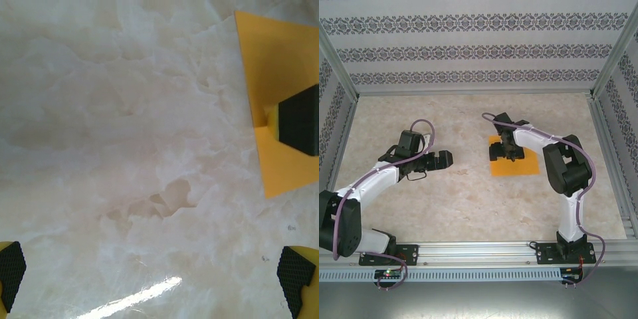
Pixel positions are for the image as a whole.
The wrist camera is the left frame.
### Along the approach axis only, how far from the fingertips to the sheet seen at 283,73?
About 24.9 centimeters.

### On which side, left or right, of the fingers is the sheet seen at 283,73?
Easy: right.

